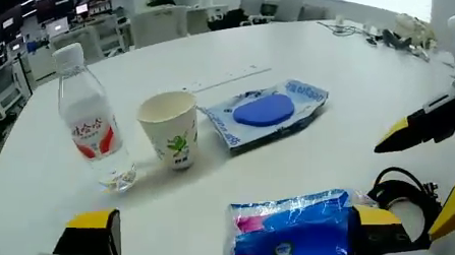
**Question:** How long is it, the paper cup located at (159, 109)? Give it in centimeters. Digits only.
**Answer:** 9.3

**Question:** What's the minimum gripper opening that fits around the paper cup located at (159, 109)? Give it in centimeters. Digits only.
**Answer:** 5.8

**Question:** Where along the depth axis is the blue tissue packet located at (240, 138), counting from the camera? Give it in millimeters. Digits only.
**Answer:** 293

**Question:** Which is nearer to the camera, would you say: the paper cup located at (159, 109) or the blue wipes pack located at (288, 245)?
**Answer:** blue wipes pack

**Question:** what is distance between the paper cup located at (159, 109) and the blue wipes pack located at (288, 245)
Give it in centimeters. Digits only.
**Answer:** 21.2

